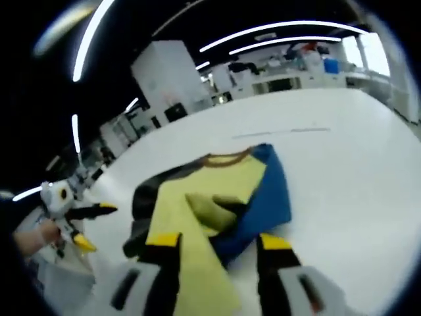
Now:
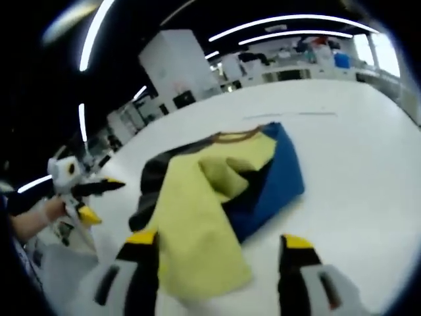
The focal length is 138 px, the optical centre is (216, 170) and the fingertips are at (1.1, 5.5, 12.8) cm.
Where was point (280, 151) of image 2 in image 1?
[269, 177]
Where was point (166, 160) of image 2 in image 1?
[155, 186]
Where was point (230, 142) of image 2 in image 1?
[219, 166]
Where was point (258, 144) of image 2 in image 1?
[248, 168]
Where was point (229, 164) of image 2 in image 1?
[215, 201]
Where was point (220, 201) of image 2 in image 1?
[207, 234]
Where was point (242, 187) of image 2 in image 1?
[229, 220]
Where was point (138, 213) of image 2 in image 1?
[132, 239]
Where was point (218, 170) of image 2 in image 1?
[204, 206]
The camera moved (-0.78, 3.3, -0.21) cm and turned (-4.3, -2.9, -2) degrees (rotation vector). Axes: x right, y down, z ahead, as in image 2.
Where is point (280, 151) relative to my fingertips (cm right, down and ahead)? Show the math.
Same point in image 1: (269, 177)
Lens distortion: too large to triangulate
Depth ≈ 19.6 cm
Right of the camera ≈ 9.9 cm
Down from the camera ≈ -2.9 cm
Offset = (right, down, depth) - fingertips = (9.9, -2.9, 19.6) - (1.1, 5.5, 12.8) = (8.8, -8.4, 6.8) cm
Between the fingers? no
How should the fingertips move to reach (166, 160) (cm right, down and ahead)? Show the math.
Same point in image 1: (155, 186)
Lens distortion: too large to triangulate
Depth ≈ 33.0 cm
Right of the camera ≈ -12.6 cm
Down from the camera ≈ -2.4 cm
Offset = (right, down, depth) - fingertips = (-12.6, -2.4, 33.0) - (1.1, 5.5, 12.8) = (-13.7, -7.9, 20.2) cm
Between the fingers? no
